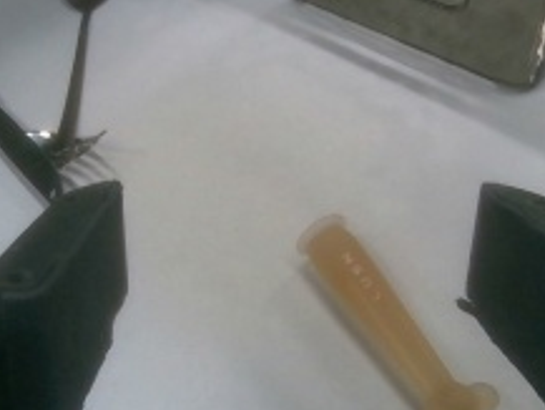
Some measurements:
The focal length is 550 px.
Q: From the camera's point of view, which is nearer: the amber-handled utensil at (383,313) or the spot at pixel (480,119)?
A: The amber-handled utensil at (383,313).
Q: For this image, determine the depth of the spot at pixel (46,227).
A: 79 millimeters.
Q: Tell me the distance from the viewpoint to the spot at pixel (202,16).
A: 322 millimeters.
Q: Which lies at a shorter distance from the camera: the spot at pixel (518,408) or the spot at pixel (101,96)?
A: The spot at pixel (518,408).
Q: quick q: the spot at pixel (317,255) under 300 millimeters from the cam? (Y/N)
A: Y.
Q: Tell me if the spot at pixel (59,99) is nearer to the camera than 100 millimeters. (Y/N)
A: N.
Q: what is distance between the spot at pixel (518,408) and the amber-handled utensil at (383,313)
A: 47 millimeters.
